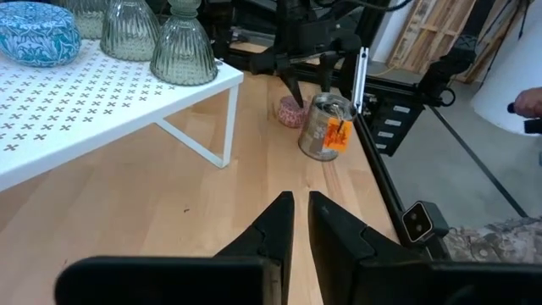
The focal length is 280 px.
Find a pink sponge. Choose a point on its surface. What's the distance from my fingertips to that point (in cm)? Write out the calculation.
Where the fingertips would meet: at (298, 203), depth ≈ 11.0 cm
Pink sponge: at (292, 114), depth ≈ 50.7 cm
Ahead = object depth - fingertip depth = 50.7 - 11.0 = 39.7 cm
Right of the fingertips ≈ 2.5 cm
Down from the fingertips ≈ -9.4 cm
Total distance = √(ahead² + right² + down²) = √(39.7² + 2.5² + (-9.4)²) = 40.9 cm
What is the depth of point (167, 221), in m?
0.330
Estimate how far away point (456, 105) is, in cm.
298.8
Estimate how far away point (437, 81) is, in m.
0.703
